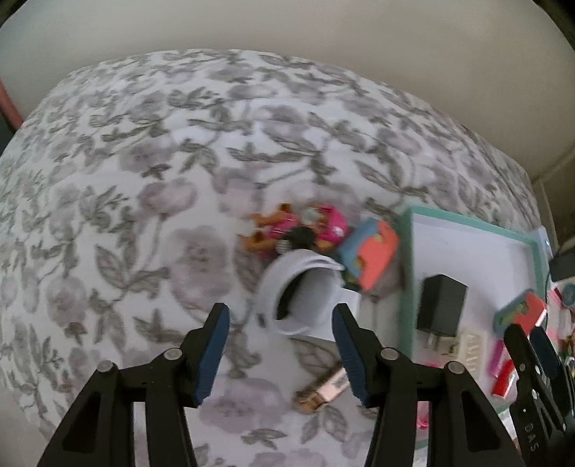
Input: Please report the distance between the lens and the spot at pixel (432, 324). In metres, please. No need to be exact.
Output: ~0.17 metres.
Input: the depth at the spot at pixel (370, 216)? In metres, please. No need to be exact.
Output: ~0.23 metres.
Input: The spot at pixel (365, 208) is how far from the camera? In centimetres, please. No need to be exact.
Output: ~23 centimetres.
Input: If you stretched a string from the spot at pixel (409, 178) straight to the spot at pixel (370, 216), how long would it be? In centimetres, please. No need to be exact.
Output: ~8 centimetres.
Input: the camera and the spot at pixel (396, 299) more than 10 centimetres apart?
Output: Yes.
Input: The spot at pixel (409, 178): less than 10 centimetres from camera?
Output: No.
